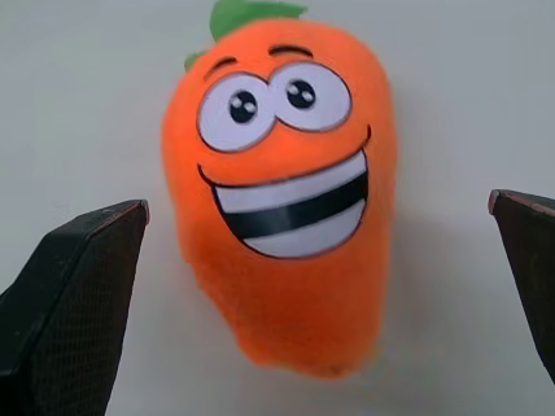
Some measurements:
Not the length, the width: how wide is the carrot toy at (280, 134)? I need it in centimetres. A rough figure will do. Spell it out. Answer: Six centimetres
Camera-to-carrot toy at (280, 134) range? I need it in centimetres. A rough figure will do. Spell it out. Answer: Twelve centimetres
